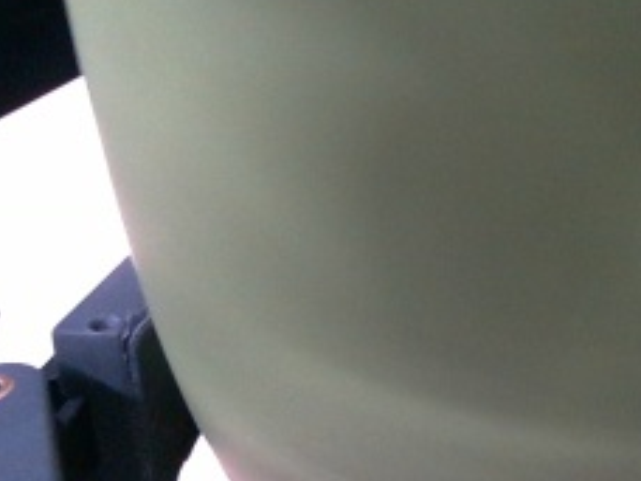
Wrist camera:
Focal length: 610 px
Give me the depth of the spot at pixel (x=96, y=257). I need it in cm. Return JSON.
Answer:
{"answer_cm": 40}
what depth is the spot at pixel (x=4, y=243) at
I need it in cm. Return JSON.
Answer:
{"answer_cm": 42}
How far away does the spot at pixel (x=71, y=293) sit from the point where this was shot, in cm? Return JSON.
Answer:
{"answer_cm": 38}
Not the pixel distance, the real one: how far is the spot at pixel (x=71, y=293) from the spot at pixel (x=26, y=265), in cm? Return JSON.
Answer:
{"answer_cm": 4}
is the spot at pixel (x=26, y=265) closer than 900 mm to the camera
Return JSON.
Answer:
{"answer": true}
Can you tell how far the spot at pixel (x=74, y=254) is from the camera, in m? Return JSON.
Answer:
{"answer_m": 0.40}
